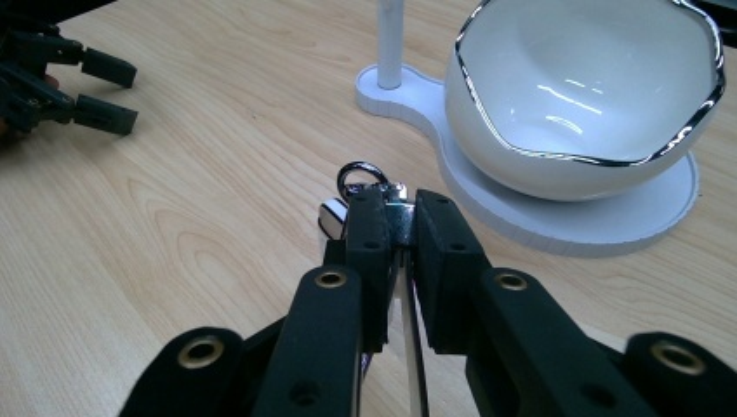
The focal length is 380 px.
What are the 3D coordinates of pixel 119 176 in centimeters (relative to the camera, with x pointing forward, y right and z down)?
(29.0, -19.2, -2.5)

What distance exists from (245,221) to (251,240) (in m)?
0.017

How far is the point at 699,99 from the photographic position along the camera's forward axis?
18.7 cm

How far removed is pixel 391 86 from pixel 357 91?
0.029 m

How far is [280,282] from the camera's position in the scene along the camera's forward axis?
0.226 m

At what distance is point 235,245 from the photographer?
244 millimetres

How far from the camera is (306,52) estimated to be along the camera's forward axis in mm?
384

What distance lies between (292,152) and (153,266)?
0.125 m

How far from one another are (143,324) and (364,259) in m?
0.193

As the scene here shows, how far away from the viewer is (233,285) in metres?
0.226

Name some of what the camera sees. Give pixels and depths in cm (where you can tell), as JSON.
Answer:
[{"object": "white bowl", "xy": [591, 96], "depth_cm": 24.7}, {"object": "metal ring", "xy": [364, 178]}, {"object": "silver tag", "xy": [334, 216]}]

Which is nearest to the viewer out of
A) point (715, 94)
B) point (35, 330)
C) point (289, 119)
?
point (715, 94)

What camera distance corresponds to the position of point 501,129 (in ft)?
0.785

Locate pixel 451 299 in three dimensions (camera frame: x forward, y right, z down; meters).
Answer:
(0.080, 0.018, 0.019)

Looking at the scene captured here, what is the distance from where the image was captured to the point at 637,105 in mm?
231

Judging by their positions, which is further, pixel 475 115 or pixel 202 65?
pixel 202 65

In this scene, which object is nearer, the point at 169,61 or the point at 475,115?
the point at 475,115

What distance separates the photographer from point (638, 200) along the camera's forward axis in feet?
0.763
